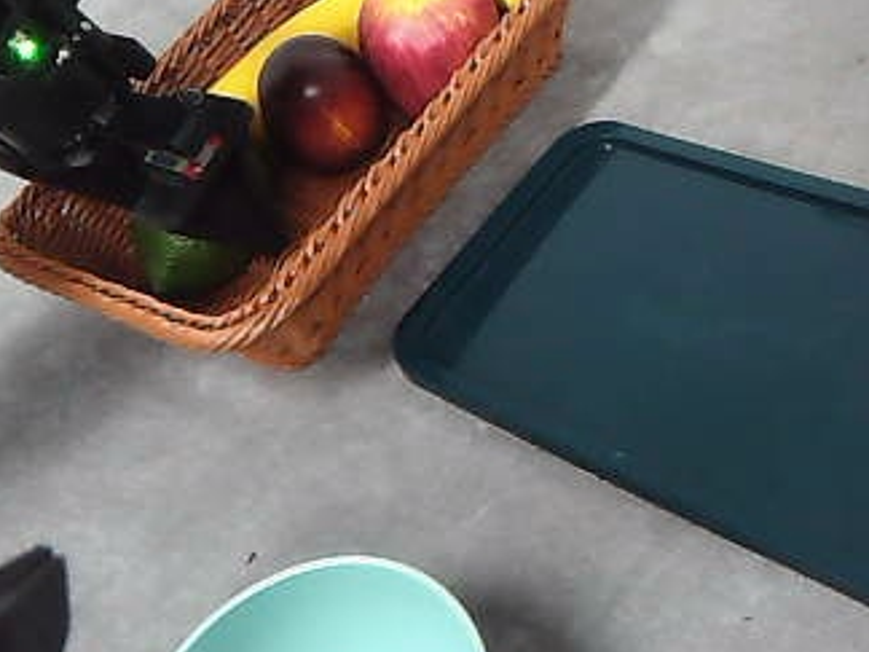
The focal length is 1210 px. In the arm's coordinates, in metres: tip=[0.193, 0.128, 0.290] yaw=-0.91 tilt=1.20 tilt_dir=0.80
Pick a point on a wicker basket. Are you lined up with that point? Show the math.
Wicker basket: at (433, 135)
Spot straight below the gripper: below the picture
Offset right in the picture ≈ -0.100 m
Offset up in the picture ≈ 0.350 m
Picture right, in the arm's axes = (cos(yaw), sin(yaw)) = (cos(-0.91), sin(-0.91)) = (0.614, -0.790)
Picture up, in the arm's axes = (-sin(yaw), cos(yaw)) = (0.790, 0.614)
Move = offset right × picture right + offset up × picture up = -0.100 × (0.614, -0.790) + 0.350 × (0.790, 0.614) = (0.215, 0.294) m
New position = tip + move = (0.193, 0.128) + (0.215, 0.294) = (0.408, 0.422) m
Distance to move = √(0.215² + 0.294²) = 0.364 m
Lined up (within 0.02 m)? 0.364 ≥ 0.02, so no
